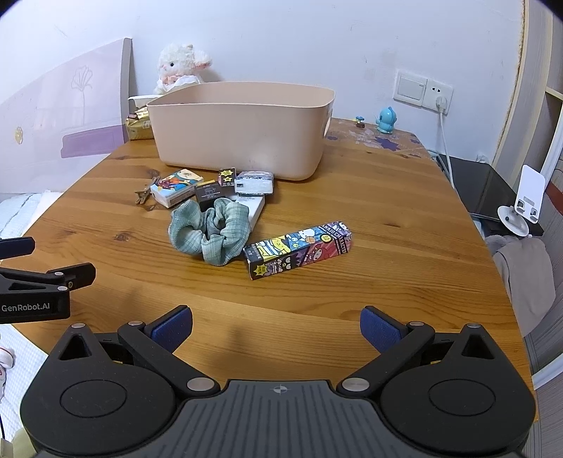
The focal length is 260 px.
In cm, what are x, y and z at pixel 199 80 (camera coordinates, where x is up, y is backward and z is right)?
(44.6, -57.3, -21.9)

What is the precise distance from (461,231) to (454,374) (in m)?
0.351

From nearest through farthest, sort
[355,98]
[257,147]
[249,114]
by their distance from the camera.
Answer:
[249,114]
[257,147]
[355,98]

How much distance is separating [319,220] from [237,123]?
0.169 meters

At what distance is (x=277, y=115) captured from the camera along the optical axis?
30.2 cm

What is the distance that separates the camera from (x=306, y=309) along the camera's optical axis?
22.9cm

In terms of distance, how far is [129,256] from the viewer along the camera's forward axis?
0.268 metres

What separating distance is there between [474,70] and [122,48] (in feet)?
3.397

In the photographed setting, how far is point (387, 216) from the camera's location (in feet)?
1.102

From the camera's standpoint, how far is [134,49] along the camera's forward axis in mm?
553

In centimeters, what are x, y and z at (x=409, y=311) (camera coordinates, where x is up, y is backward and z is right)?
(-6.1, -22.7, 12.3)

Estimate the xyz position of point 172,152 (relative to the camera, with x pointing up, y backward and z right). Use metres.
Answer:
(0.159, -0.389, -0.181)

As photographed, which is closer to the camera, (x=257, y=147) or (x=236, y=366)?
(x=236, y=366)

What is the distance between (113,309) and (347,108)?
71.3cm

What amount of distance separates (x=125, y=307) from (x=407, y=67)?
790mm

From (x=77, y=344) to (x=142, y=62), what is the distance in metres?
0.888

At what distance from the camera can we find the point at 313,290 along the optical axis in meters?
0.246

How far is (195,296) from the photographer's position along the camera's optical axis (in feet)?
0.771

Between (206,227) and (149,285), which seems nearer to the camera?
(149,285)

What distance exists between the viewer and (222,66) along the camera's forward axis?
601 mm

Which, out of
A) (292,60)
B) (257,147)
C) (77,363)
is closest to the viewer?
(77,363)

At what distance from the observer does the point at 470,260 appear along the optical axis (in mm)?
279
